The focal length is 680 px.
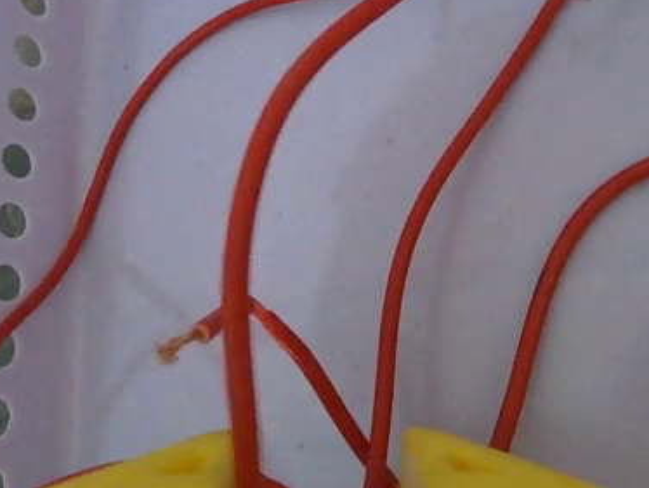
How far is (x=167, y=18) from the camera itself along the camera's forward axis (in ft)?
0.553

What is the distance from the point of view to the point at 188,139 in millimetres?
158

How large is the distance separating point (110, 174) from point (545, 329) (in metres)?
0.108

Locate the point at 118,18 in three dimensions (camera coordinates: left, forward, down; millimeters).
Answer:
(54, 175, -59)

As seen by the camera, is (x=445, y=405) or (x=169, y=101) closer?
(x=445, y=405)

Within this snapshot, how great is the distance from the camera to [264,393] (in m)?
0.136

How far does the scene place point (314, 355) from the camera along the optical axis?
0.437 ft

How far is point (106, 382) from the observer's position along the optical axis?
153 mm

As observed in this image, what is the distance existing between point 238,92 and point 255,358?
0.060 m

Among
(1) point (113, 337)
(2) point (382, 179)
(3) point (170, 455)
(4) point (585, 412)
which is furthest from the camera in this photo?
(1) point (113, 337)

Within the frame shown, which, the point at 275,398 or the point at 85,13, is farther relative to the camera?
the point at 85,13

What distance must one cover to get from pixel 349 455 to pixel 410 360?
21mm

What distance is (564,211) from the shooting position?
0.387 feet

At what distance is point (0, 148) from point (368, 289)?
8.8 cm

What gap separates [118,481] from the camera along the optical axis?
0.249 feet

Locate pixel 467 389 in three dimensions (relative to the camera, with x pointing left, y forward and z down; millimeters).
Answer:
(-25, 119, 25)

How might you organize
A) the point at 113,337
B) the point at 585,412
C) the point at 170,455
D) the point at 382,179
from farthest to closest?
the point at 113,337 → the point at 382,179 → the point at 585,412 → the point at 170,455

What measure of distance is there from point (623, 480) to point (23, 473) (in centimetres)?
11.8

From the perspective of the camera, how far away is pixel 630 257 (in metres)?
0.112

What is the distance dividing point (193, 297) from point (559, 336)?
76 mm

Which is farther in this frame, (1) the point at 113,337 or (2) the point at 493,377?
(1) the point at 113,337

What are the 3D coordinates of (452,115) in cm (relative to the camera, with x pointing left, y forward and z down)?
(-2.5, 13.1, -2.5)

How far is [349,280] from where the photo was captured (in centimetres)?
13.3
